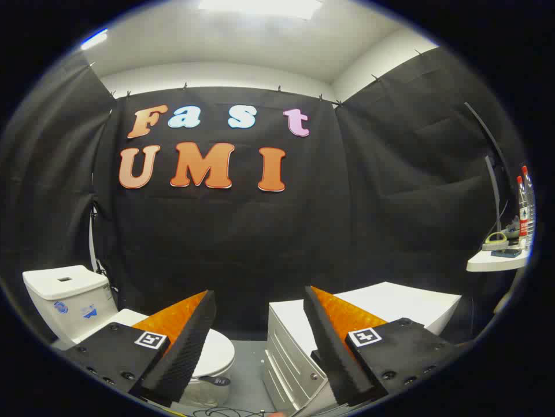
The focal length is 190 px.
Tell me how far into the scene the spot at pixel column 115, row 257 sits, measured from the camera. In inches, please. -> The depth is 39.9 in.
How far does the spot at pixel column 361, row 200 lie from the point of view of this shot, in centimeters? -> Around 119.6 cm.
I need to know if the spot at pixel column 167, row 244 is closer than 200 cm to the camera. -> yep
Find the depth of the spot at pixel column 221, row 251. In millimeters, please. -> I'd say 1062 mm.
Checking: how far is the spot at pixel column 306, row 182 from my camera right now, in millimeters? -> Its depth is about 1200 mm.
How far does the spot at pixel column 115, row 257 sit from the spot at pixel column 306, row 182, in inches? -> Just about 61.7 in.
